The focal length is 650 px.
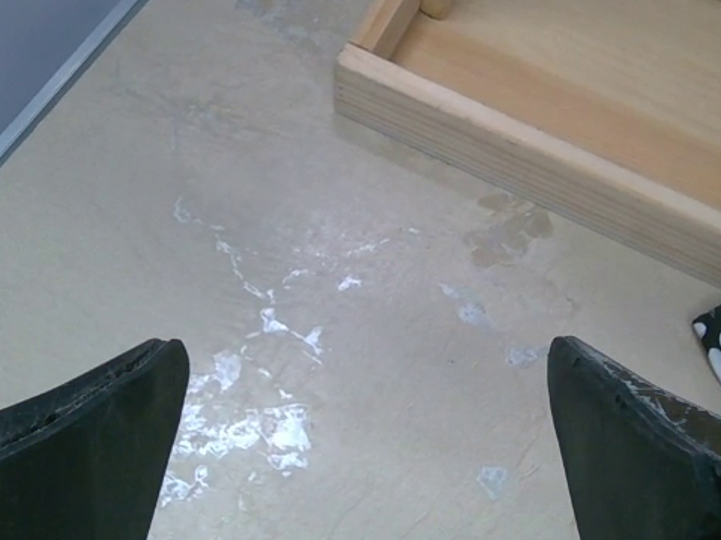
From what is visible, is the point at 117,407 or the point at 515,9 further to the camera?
the point at 515,9

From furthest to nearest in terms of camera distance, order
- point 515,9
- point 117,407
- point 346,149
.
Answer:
point 515,9 → point 346,149 → point 117,407

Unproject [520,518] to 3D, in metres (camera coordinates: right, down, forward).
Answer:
(0.084, 0.129, 0.336)

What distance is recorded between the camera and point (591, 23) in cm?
44.2

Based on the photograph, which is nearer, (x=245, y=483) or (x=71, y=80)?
(x=245, y=483)

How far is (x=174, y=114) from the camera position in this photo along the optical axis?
0.408 metres

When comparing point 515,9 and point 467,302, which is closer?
point 467,302

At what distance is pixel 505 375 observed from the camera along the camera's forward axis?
360mm

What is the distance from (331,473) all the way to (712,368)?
22.7cm

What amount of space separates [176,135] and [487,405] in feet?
0.809

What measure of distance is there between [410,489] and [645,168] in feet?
0.813

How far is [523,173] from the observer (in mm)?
375

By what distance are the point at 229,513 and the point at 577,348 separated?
0.254 m

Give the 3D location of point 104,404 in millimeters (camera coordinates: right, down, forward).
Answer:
(-42, 22, 109)

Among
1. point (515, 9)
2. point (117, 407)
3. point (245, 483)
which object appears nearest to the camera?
point (117, 407)

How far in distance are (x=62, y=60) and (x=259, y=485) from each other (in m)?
0.323

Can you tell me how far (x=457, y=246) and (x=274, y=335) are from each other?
0.391 feet

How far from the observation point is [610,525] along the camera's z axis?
0.347ft

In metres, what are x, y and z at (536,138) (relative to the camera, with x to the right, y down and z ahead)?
(0.099, -0.073, 0.352)

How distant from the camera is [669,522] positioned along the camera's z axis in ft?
0.273

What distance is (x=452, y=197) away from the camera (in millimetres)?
396

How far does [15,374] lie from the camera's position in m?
0.352

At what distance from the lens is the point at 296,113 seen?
412 millimetres
